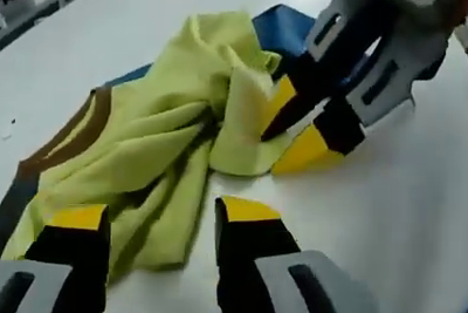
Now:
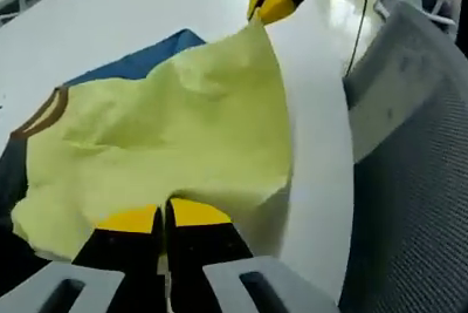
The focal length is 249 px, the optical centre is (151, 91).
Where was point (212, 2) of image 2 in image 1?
out of view
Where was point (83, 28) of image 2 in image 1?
[130, 17]
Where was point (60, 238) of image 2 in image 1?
out of view
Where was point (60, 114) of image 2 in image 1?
[94, 141]
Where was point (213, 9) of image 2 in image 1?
out of view
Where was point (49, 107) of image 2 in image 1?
[78, 127]
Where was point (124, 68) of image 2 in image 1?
hidden
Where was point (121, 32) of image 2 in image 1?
[182, 17]
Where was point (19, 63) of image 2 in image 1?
[46, 64]
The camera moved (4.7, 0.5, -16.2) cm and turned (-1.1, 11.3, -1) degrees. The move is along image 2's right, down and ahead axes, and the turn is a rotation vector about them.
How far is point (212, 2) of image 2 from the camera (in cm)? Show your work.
In image 1: out of view, so can't triangulate
Depth ≈ 62.3 cm
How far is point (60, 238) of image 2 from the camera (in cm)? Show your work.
In image 1: out of view, so can't triangulate
Depth ≈ 19.6 cm
